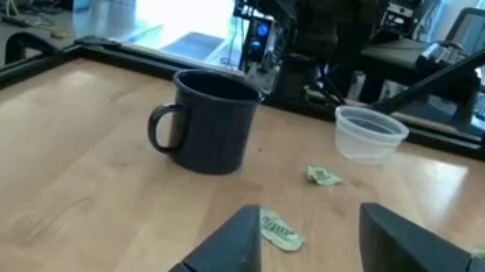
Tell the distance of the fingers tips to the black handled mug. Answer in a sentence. Measured from the fingertips, the black handled mug is 361 mm away.
